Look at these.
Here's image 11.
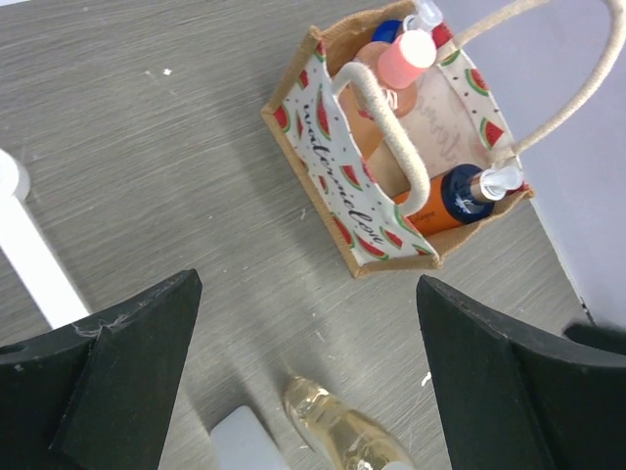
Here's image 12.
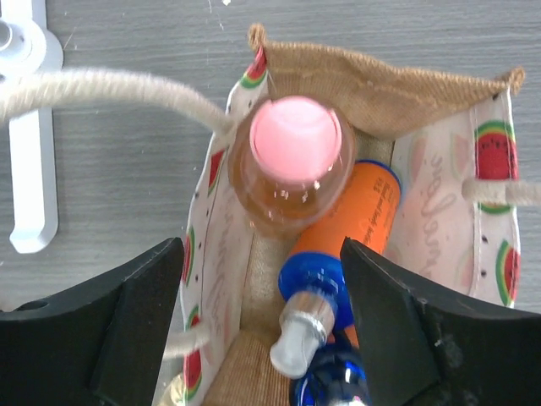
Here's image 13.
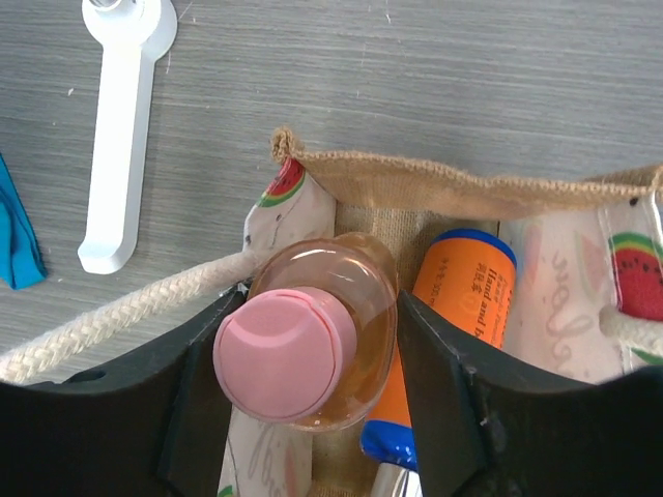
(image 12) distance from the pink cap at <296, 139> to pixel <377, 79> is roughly 10 centimeters
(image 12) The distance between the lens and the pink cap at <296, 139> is 11 centimeters.
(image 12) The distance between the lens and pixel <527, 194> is 14 centimeters.
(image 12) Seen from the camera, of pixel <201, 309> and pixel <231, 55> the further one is pixel <231, 55>.
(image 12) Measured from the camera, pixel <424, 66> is 31 centimeters away.
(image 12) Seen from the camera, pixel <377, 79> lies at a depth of 18 centimeters.
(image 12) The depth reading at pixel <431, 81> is 16 centimeters.
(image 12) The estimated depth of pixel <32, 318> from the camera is 6 centimeters.
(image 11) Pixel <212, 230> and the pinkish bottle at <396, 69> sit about 24 centimeters from each other.
